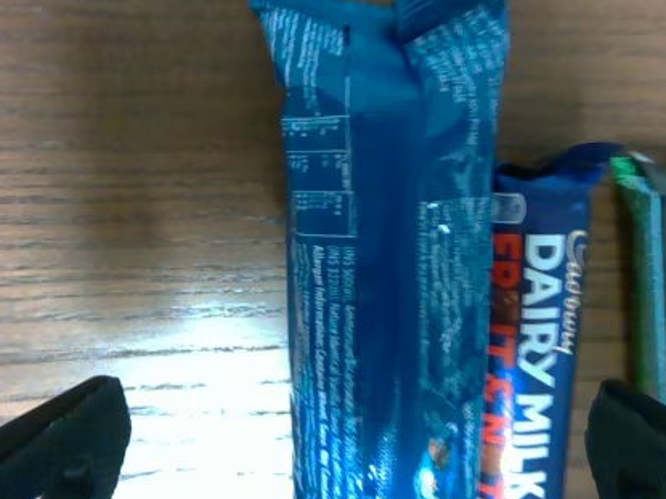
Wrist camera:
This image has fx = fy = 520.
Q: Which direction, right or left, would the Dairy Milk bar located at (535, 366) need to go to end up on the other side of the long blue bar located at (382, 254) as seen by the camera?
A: left
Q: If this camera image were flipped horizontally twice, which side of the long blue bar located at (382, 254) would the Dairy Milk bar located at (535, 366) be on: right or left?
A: right
